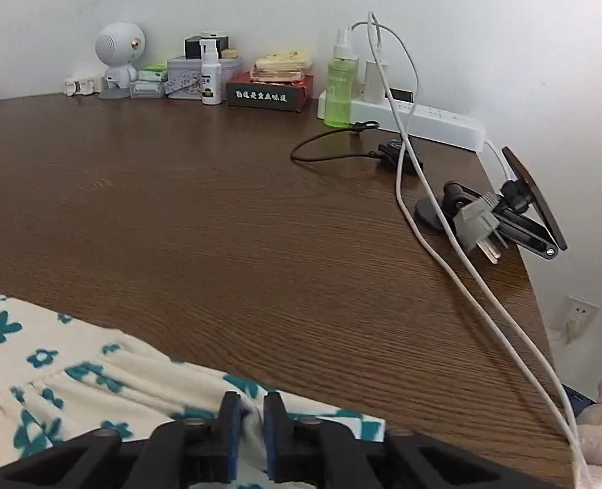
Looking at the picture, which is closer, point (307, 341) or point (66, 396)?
point (66, 396)

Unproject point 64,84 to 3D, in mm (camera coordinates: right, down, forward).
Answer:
(-428, -319, 651)

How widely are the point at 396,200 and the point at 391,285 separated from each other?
0.388ft

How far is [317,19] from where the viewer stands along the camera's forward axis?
0.562 metres

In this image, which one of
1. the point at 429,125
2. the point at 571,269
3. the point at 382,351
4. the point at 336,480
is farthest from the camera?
the point at 571,269

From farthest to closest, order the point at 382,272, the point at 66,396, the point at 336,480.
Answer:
1. the point at 382,272
2. the point at 66,396
3. the point at 336,480

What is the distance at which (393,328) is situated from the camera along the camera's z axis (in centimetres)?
22.1

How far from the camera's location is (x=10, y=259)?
9.53 inches

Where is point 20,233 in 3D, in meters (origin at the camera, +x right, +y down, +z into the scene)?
(-0.215, -0.016, 0.270)

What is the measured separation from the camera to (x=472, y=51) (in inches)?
20.88

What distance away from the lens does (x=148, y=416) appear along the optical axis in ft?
0.409

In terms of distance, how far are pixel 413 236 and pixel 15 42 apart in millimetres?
875

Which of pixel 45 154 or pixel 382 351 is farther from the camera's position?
pixel 45 154

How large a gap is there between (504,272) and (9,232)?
379 mm

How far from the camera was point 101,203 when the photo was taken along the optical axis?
31.2 centimetres

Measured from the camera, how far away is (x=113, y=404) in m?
0.126

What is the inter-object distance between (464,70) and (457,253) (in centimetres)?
39.6

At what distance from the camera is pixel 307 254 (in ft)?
0.891

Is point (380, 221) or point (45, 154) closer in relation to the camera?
point (380, 221)

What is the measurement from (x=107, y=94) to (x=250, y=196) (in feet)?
1.503

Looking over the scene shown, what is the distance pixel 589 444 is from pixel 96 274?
18.65 inches

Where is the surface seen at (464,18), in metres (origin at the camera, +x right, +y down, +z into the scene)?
(0.243, -0.335, 0.507)

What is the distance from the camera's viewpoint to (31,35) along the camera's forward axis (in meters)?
0.642
